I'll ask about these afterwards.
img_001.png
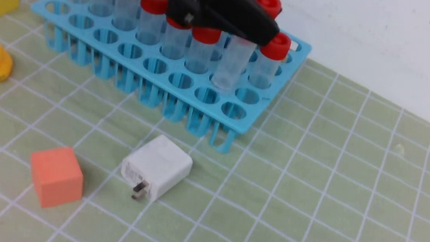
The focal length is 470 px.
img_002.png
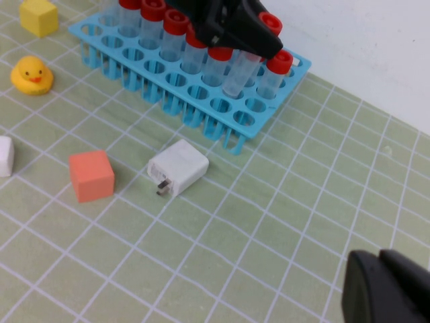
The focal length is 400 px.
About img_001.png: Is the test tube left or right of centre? Left.
